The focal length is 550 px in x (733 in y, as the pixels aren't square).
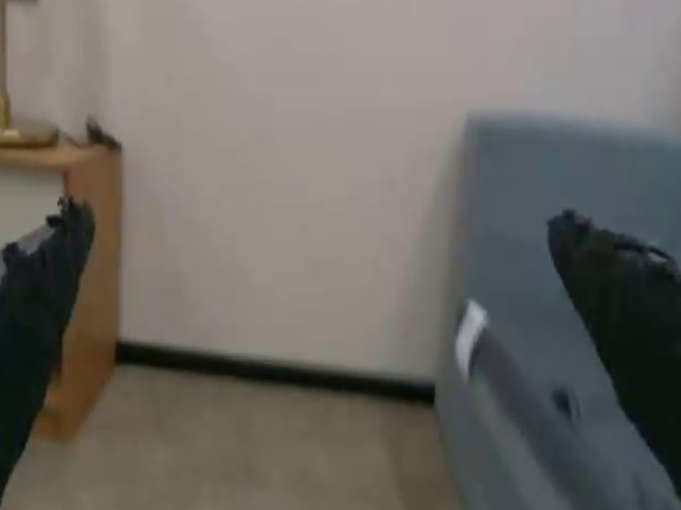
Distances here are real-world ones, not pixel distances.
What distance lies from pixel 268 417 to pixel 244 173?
444 mm

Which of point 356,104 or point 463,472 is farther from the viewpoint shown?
point 356,104

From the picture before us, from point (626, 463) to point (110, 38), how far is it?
119.5 cm

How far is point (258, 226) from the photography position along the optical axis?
1.342 meters

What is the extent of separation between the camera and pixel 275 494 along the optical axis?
1050mm

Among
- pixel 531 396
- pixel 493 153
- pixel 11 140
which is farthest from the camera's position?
pixel 493 153

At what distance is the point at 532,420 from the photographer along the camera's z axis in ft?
2.586

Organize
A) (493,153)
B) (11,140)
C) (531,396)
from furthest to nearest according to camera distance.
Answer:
1. (493,153)
2. (11,140)
3. (531,396)

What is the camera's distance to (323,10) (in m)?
1.273

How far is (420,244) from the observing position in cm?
138.0

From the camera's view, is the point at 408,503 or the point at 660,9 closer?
the point at 408,503

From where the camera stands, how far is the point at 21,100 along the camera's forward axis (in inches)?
48.94

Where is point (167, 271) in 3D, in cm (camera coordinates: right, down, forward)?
(-44.1, 3.2, 133.9)

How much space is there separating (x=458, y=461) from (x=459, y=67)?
2.200ft

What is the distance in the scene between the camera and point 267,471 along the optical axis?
1.103 metres

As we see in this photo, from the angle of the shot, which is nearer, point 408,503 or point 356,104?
point 408,503

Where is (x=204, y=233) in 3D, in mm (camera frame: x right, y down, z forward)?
(-344, -40, 1333)

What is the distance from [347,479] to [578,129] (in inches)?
28.96

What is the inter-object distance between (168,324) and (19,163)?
520mm

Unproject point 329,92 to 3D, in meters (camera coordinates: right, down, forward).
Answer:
(-0.032, -0.294, 1.304)

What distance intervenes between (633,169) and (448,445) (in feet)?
1.912

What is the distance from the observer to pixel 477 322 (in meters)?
1.025

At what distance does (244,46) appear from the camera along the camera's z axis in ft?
4.171
